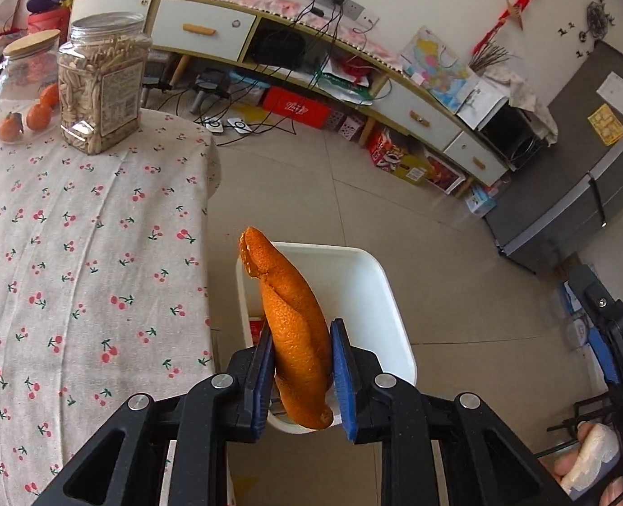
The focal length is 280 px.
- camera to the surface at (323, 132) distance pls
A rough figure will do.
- 116 cm
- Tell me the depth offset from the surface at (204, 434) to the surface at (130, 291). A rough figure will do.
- 13 cm
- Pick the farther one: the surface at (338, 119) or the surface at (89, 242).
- The surface at (338, 119)
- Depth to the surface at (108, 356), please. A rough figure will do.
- 15 cm
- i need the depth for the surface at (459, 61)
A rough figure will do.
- 100 cm
